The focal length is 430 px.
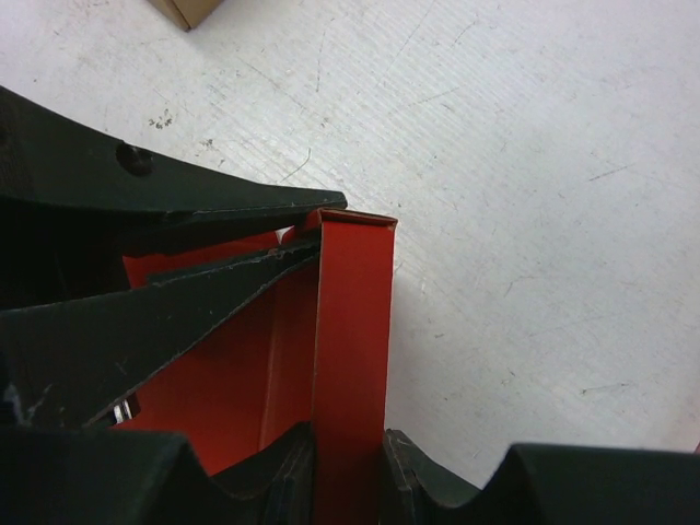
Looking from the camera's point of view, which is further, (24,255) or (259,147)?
(259,147)

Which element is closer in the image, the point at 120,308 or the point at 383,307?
the point at 120,308

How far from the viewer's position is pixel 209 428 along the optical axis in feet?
0.601

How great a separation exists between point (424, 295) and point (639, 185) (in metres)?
0.108

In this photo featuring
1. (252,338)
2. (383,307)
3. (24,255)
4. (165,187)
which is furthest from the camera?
(252,338)

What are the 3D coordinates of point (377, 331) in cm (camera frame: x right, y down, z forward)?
(0.9, 2.0, 12.2)

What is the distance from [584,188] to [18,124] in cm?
20.2

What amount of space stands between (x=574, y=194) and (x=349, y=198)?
0.101 m

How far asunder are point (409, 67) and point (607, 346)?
153mm

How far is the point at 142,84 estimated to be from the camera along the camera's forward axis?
20.3 centimetres

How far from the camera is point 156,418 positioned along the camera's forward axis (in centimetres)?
18.1

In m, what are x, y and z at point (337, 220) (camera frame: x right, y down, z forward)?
(-0.003, -0.012, 0.123)

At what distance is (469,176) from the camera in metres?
0.194

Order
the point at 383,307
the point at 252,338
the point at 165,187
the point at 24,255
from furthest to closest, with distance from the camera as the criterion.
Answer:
the point at 252,338 > the point at 383,307 > the point at 165,187 > the point at 24,255

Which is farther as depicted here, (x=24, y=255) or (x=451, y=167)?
(x=451, y=167)

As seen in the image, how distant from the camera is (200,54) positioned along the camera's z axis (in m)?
0.202

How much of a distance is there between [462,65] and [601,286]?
4.63 inches

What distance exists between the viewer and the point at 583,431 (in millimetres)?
186

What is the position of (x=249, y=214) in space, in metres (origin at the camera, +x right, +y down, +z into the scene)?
(-0.027, -0.013, 0.119)

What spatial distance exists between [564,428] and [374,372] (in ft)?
0.384

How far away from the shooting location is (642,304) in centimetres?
18.8

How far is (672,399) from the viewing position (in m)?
0.185

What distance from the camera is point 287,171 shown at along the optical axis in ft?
0.650
